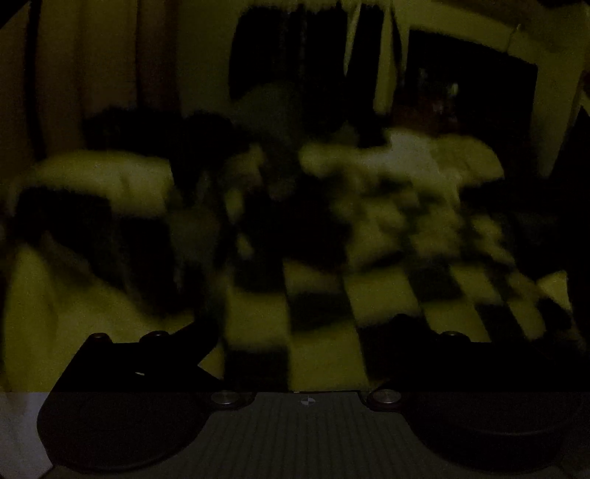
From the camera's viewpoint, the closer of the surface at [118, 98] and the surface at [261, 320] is the surface at [261, 320].
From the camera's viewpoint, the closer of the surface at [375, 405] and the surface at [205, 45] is the surface at [375, 405].
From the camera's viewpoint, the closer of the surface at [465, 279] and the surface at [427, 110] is the surface at [465, 279].
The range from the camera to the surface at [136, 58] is 114 centimeters.
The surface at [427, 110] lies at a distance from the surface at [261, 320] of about 200 centimeters.
